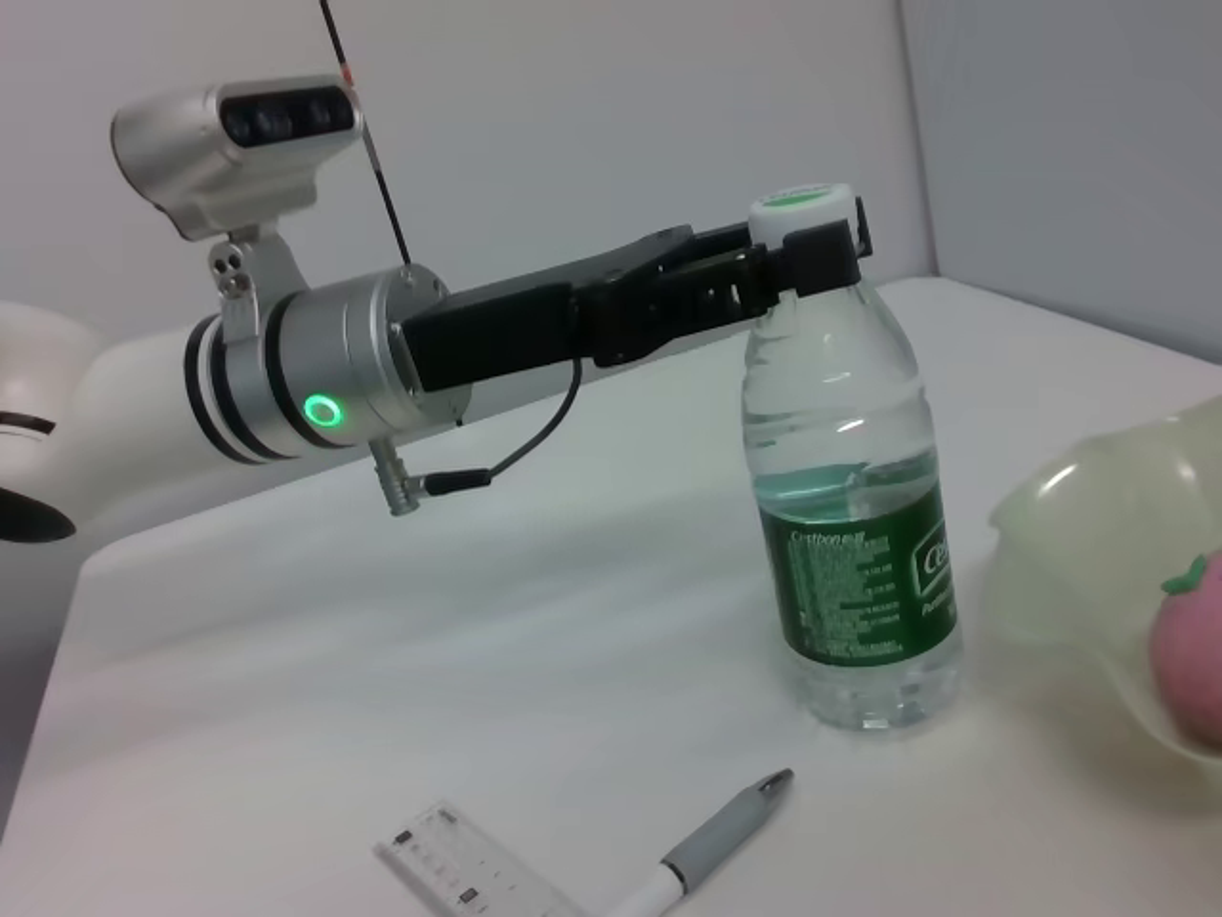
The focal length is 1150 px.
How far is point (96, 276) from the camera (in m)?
0.701
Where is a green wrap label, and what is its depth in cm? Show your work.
Position in the image: (863, 587)
Opposite edges: (778, 595), (949, 569)
Apparent size = sqrt((949 - 778)**2 + (595 - 569)**2) = 173 px
True size ~ 5.6 cm
Distance from the camera = focal length * true size / apparent size = 1150 * 5.6 / 173 = 37.2 cm
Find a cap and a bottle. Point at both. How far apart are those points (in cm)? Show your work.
Cap: at (808, 205), depth ~ 33.7 cm
Bottle: at (837, 421), depth ~ 35.3 cm
Offset in the image plane ~ 6.3 cm
Depth offset = 35.3 - 33.7 = 1.6 cm
Straight-line distance = sqrt(offset in the image plane**2 + depth offset**2) = sqrt(6.3**2 + 1.6**2) = 6.5 cm
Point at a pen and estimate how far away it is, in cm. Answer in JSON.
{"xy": [684, 868], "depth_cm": 34.7}
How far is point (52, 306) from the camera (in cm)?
70.1
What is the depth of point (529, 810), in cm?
40.0
